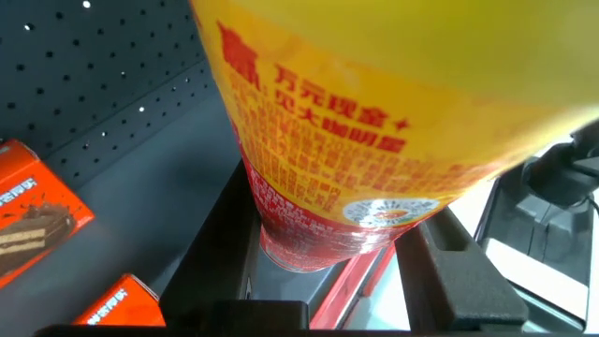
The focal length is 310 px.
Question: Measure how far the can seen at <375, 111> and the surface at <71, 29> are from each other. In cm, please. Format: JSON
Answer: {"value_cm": 33.4}

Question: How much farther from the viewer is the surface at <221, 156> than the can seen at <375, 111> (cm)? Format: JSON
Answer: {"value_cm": 34.2}

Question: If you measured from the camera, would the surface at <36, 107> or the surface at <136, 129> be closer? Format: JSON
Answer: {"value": "surface at <36, 107>"}

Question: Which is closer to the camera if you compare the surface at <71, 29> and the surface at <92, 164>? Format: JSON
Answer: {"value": "surface at <71, 29>"}

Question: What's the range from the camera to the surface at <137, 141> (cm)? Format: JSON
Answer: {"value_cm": 37.6}

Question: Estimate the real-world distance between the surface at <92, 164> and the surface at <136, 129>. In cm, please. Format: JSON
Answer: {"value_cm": 6.1}

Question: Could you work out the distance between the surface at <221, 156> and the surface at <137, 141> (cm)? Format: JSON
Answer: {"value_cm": 10.5}

